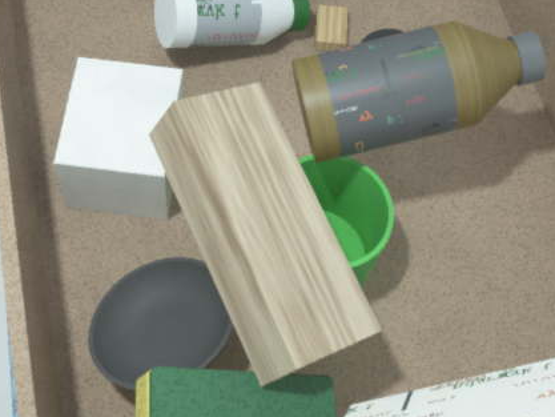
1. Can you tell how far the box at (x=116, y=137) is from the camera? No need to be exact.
21 inches
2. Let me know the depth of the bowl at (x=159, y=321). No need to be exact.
21 inches
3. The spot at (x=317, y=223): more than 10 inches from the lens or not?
yep
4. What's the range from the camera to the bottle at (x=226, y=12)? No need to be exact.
23 inches
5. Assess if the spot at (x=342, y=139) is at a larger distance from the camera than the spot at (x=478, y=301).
nope
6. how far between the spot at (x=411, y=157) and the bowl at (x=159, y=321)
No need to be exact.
9 inches
